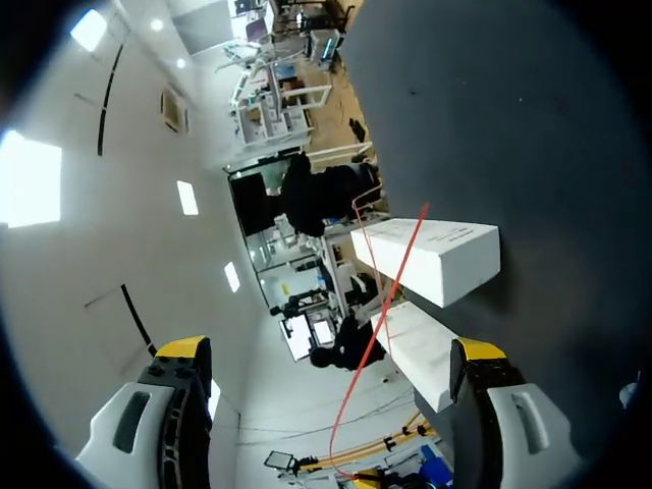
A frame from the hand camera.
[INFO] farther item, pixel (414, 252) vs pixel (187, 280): pixel (187, 280)
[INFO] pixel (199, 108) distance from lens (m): 3.48
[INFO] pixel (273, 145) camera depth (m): 4.31
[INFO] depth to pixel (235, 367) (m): 3.10
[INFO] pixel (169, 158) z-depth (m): 2.49
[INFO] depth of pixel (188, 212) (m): 3.08
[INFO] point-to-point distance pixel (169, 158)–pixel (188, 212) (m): 1.02
